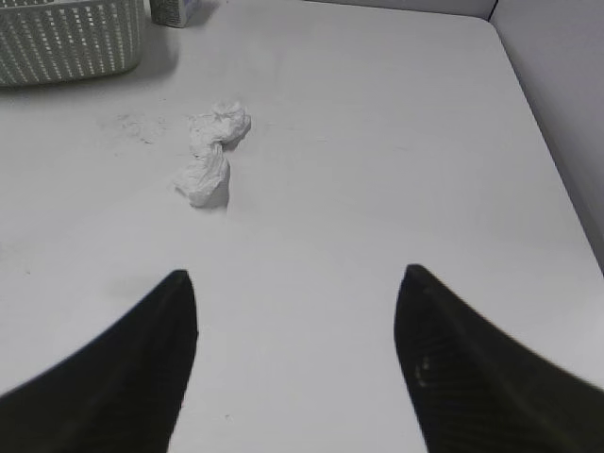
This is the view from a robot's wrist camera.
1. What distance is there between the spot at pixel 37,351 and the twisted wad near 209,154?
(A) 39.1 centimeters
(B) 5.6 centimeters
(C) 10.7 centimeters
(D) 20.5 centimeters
(D)
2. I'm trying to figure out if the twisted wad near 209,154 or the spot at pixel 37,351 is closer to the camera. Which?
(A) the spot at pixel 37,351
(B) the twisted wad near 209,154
(A)
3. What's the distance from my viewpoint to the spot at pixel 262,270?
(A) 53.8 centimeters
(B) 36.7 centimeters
(B)
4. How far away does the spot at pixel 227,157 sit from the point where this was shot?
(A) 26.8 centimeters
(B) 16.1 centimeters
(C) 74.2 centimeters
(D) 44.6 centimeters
(D)
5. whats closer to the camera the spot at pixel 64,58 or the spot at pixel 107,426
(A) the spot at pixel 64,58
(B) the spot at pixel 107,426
(B)
